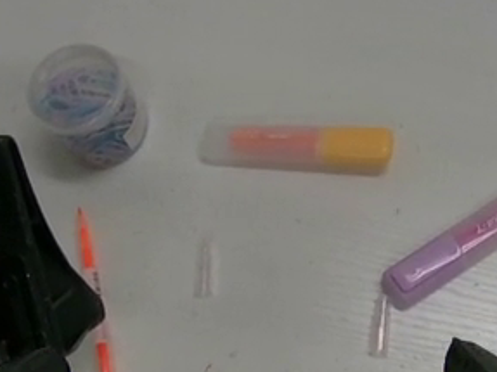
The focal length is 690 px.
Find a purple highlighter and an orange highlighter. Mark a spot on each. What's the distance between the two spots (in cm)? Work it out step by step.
Purple highlighter: at (477, 239), depth ≈ 38.5 cm
Orange highlighter: at (300, 147), depth ≈ 41.5 cm
Gap across the image ≈ 11.4 cm
Depth gap = 41.5 − 38.5 = 3.0 cm
Distance = √(gap across the image² + depth gap²) = √(11.4² + 3.0²) = 11.8 cm
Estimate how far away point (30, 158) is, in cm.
45.4
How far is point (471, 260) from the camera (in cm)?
38.9
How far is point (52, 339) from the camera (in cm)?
28.9
